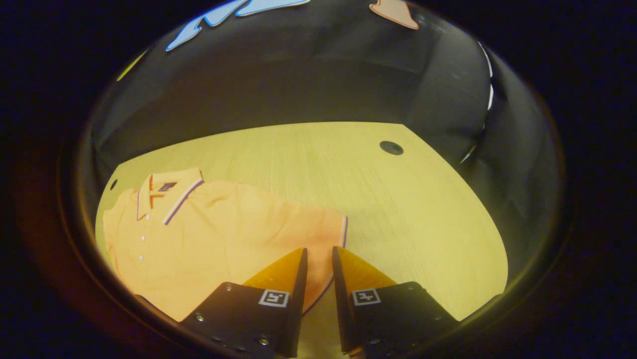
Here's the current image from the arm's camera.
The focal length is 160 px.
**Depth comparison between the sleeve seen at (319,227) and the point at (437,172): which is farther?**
the point at (437,172)

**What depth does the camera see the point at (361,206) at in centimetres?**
18.9 centimetres

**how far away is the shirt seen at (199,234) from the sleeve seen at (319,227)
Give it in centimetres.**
15.2 centimetres

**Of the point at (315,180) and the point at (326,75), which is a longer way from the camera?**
the point at (326,75)

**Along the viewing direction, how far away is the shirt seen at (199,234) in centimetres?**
14.8 centimetres

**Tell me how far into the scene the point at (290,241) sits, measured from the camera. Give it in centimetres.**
15.6 centimetres

